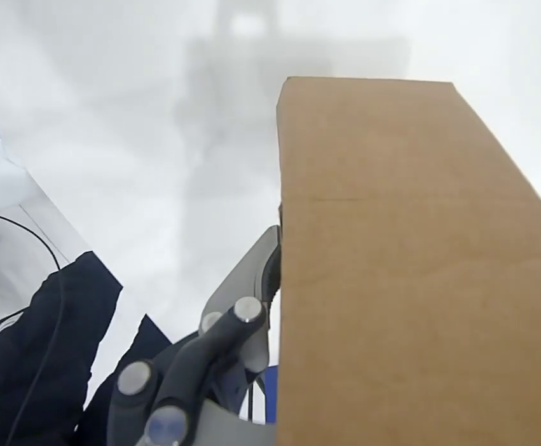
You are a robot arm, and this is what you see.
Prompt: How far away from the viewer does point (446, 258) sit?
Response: 7.9cm, roughly.

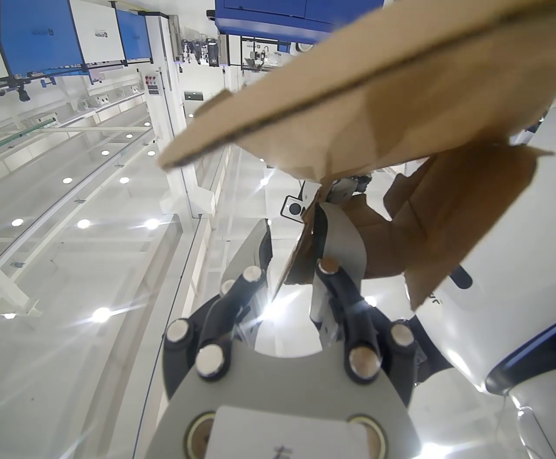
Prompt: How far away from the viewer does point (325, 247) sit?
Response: 10.5cm, roughly.

